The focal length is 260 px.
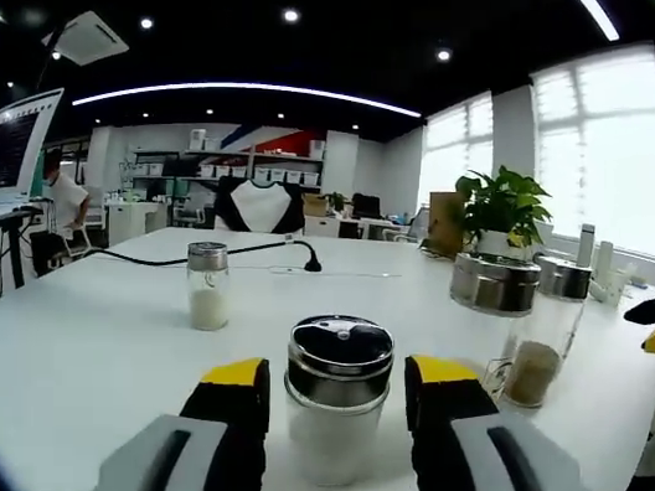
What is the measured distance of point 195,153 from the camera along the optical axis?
454.7 centimetres

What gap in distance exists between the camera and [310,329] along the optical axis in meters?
0.11

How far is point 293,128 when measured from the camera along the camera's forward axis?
5155 millimetres

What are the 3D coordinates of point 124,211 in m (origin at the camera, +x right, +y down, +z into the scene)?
(-2.486, -0.410, 2.450)

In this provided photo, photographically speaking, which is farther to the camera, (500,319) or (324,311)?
(324,311)

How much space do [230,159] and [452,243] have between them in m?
5.02

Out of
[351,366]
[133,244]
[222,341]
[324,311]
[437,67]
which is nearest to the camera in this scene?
[351,366]

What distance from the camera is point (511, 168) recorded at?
217.5 cm

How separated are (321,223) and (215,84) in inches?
101.66

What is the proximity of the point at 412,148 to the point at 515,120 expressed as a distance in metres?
2.47

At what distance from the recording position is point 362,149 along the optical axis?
5377 mm

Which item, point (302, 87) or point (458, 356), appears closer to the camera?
point (458, 356)

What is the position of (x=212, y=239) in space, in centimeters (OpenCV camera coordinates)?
(-37.6, -1.8, 79.5)

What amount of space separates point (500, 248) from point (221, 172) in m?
5.05

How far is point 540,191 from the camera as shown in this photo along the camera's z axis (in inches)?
24.66

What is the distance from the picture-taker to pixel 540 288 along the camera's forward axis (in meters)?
0.14

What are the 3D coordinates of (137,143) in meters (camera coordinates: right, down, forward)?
(-4.252, -2.242, 4.297)

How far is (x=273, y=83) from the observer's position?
3.13 m

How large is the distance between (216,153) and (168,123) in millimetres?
1463

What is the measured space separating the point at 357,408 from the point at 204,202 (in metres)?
5.38

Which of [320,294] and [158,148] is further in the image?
[158,148]

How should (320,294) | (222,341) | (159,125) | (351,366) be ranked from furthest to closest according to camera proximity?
(159,125), (320,294), (222,341), (351,366)

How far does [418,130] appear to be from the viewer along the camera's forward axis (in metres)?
4.21
